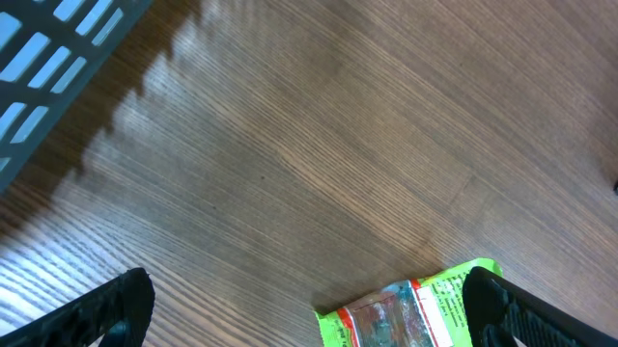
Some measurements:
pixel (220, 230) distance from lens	25.7 cm
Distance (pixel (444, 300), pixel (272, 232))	15.6 cm
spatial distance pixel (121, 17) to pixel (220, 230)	16.4 cm
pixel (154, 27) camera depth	23.9 cm
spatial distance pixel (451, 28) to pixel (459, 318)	25.8 cm
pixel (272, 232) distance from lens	26.5 cm
